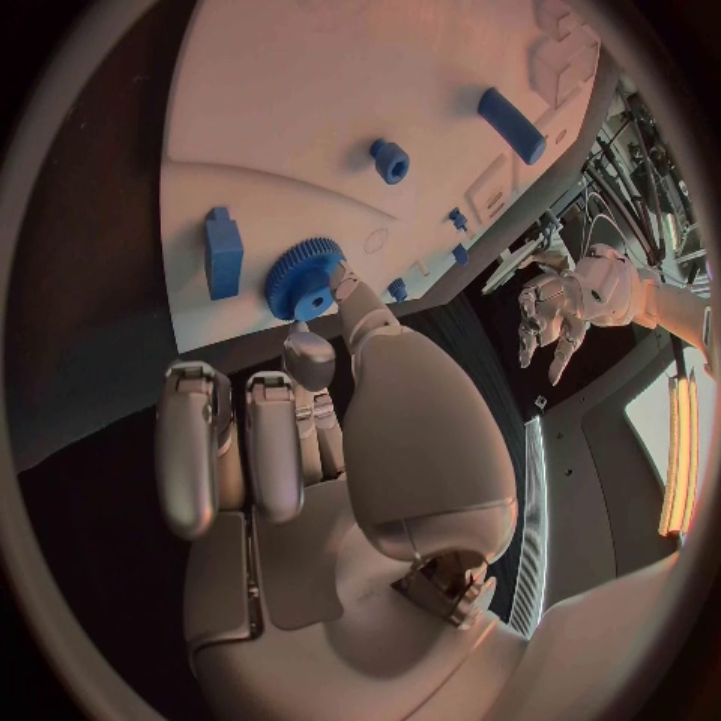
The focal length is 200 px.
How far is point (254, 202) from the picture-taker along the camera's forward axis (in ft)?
0.237

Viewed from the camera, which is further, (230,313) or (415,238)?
(415,238)

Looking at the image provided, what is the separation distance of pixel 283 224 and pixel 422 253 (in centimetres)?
18.3

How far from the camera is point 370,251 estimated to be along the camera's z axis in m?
0.164

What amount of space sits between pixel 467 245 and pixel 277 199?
0.324 metres

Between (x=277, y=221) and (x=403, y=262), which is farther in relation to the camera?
(x=403, y=262)

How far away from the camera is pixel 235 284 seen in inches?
2.80

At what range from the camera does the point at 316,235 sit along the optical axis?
0.114m

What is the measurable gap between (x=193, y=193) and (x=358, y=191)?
3.05 inches

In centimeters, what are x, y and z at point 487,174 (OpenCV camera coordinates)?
(12.6, -14.2, 13.7)

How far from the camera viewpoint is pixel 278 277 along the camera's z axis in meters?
0.112

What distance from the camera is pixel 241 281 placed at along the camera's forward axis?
107mm

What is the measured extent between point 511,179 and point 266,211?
260mm

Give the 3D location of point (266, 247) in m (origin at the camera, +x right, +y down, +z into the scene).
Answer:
(-0.049, -0.050, 0.099)

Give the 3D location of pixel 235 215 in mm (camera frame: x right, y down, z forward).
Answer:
(-53, -51, 71)

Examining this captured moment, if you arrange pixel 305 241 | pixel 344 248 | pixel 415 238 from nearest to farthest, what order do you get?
pixel 305 241 → pixel 344 248 → pixel 415 238

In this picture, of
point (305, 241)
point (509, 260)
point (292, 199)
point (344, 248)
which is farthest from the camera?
point (509, 260)

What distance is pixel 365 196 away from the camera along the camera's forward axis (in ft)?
0.319

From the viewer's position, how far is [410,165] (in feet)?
0.308

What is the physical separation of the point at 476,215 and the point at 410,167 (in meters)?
0.174

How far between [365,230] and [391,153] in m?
0.072

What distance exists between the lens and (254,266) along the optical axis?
105 millimetres
